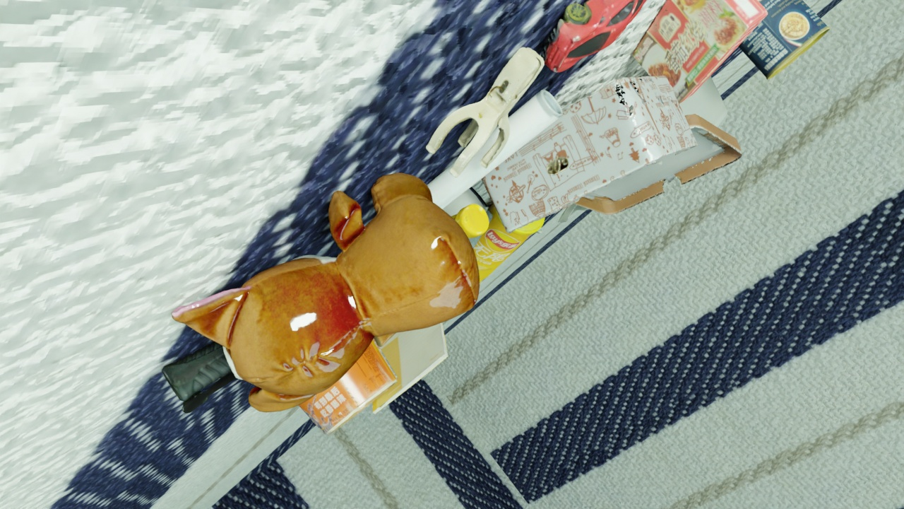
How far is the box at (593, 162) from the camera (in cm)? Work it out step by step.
Edges: (492, 200), (721, 100)
Actual span ≈ 26.2 cm
Span in the image = √((721 − 492)² + (200 − 100)²) = 250 px
Focal length ≈ 650 px
Depth = focal length × actual span ÷ span in the image = 650 × 26.2 ÷ 250 = 68.1 cm
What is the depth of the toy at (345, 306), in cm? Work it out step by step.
Edges: (234, 376), (452, 216)
Actual span ≈ 19.6 cm
Span in the image = √((452 − 234)² + (376 − 216)²) = 270 px
Depth = focal length × actual span ÷ span in the image = 650 × 19.6 ÷ 270 = 47.2 cm
